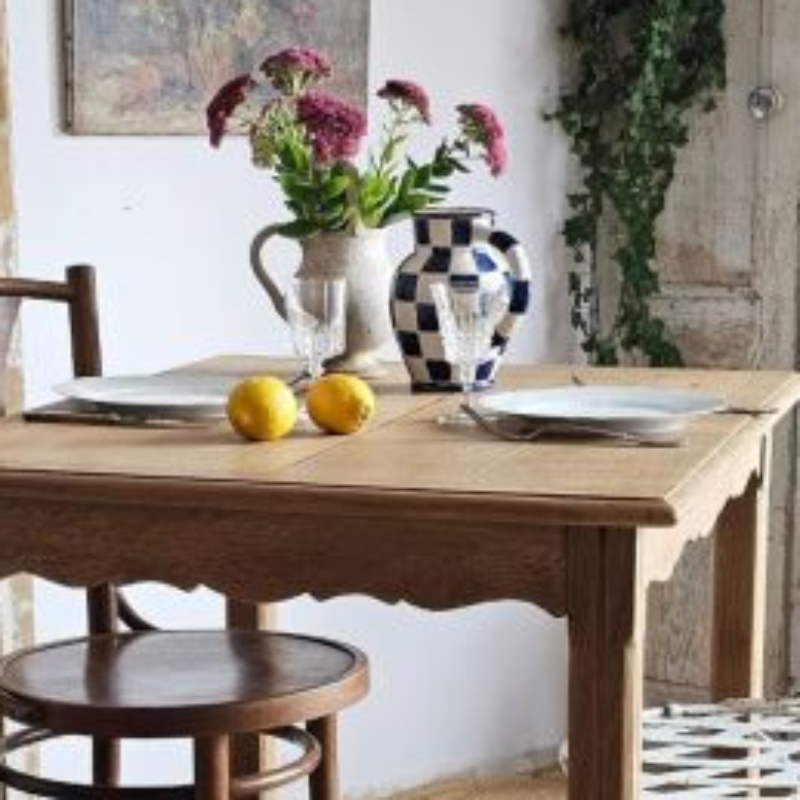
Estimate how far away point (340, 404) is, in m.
2.70
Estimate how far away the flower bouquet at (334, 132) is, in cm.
315.0
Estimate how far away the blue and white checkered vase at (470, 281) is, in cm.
309.4
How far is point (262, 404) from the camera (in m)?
2.65
